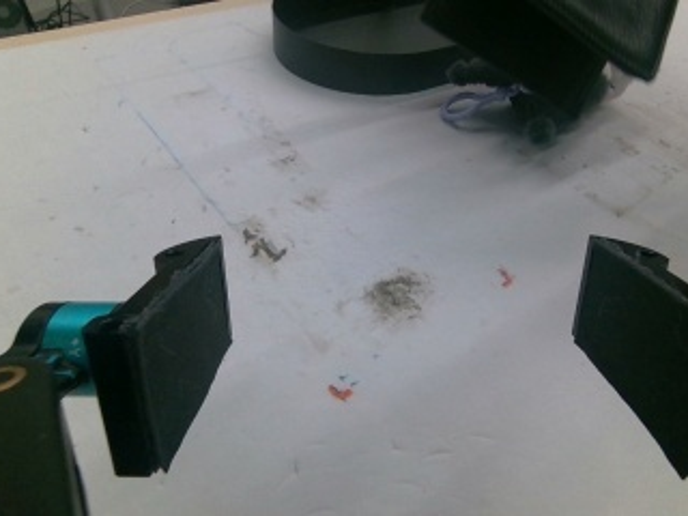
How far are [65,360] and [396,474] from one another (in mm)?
115

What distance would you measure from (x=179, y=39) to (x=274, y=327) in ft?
0.98

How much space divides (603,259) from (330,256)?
5.51 inches

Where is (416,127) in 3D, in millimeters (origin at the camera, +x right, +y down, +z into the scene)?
(48, -86, 305)

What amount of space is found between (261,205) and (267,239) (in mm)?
26

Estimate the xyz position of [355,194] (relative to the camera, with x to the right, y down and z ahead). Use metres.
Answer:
(0.007, -0.035, 0.254)

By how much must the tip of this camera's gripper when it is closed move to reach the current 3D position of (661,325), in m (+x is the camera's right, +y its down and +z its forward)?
(0.040, 0.005, -0.034)

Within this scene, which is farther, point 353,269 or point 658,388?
point 353,269

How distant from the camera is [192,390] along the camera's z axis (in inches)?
3.35

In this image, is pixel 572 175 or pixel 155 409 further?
pixel 572 175

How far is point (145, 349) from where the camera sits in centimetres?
6.9

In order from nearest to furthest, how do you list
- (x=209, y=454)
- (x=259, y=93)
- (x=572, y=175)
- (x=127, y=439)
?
1. (x=127, y=439)
2. (x=209, y=454)
3. (x=572, y=175)
4. (x=259, y=93)

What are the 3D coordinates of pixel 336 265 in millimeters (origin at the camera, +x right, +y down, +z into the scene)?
(-3, 3, 217)

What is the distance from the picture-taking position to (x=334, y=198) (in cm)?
25.1

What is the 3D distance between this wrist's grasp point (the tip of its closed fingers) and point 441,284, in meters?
0.10

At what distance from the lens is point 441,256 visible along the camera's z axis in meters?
0.23

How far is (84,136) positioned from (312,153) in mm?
134

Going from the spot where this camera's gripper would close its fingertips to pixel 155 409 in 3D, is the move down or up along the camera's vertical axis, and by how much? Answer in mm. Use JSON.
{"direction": "down", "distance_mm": 17}

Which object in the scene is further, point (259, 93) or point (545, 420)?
point (259, 93)

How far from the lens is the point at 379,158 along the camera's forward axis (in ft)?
0.92

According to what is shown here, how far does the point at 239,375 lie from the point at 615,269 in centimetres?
13.3

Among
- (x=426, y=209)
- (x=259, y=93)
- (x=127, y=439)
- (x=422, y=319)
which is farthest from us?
(x=259, y=93)

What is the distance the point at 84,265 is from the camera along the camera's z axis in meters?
0.21

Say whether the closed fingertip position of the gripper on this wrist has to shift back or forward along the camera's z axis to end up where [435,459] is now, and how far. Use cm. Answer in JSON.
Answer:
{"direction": "forward", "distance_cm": 4.6}

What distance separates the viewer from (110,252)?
0.704ft

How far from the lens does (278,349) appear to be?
0.606 feet

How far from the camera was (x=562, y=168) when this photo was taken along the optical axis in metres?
0.28
